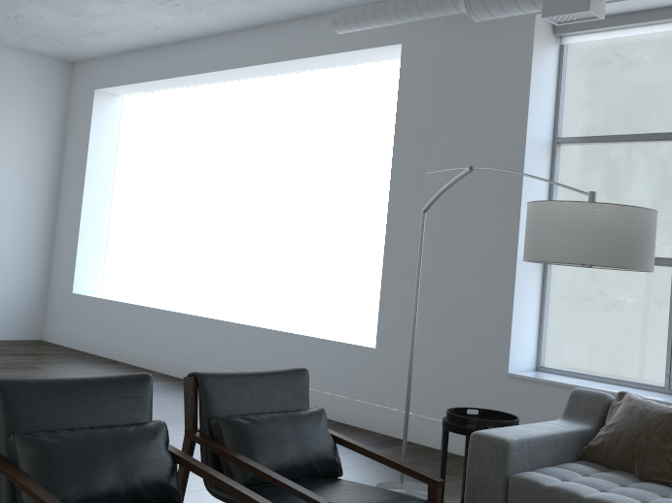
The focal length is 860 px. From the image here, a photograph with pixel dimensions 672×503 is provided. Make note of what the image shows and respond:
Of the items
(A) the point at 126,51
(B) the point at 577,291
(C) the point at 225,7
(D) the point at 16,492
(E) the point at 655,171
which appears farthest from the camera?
(E) the point at 655,171

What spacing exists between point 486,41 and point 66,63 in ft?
19.6

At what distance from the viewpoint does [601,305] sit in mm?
15438

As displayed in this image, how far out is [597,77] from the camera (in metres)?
16.9

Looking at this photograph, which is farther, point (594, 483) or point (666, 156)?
point (666, 156)

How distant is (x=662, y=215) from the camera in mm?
16765

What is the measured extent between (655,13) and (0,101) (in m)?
7.13

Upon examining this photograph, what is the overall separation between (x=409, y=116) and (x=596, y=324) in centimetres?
1093

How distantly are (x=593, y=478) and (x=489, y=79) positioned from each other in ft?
9.98

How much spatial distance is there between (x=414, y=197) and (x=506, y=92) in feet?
3.33

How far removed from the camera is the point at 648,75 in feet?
57.1

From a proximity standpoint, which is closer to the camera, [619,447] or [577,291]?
[619,447]

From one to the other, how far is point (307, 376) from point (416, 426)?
2182mm

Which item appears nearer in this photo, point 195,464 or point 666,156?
point 195,464

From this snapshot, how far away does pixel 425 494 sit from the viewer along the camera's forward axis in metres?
4.56

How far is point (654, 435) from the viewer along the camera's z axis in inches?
146

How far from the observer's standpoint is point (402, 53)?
6.38 m

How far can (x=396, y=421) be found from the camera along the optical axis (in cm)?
615

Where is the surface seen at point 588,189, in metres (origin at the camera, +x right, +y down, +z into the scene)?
(4.68, -1.14, 15.80)

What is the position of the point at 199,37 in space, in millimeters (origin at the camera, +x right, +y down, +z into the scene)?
(-1307, -2061, 8232)

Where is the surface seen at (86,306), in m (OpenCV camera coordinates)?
(-2.69, 0.59, 9.40)

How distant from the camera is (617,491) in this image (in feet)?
11.2

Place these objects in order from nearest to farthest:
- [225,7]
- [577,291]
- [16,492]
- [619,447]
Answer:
[16,492] < [619,447] < [225,7] < [577,291]
